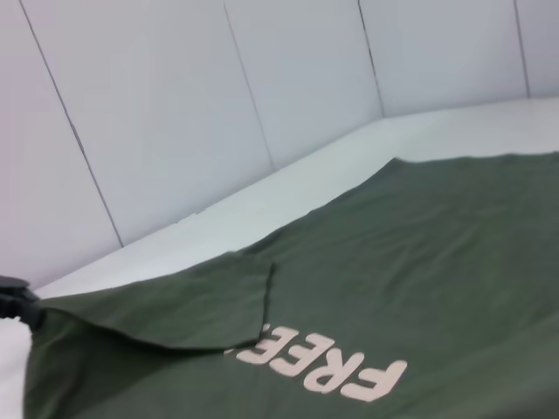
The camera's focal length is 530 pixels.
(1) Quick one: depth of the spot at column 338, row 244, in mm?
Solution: It's about 644 millimeters away.
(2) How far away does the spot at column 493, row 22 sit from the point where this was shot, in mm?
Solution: I'd estimate 1083 millimeters.
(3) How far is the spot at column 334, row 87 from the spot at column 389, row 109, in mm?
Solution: Roughly 172 millimeters in a straight line.
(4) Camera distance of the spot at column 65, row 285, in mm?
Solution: Its depth is about 835 millimeters.
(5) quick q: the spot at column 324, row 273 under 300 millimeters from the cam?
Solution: no
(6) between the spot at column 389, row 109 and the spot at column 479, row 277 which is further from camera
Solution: The spot at column 389, row 109 is the more distant one.
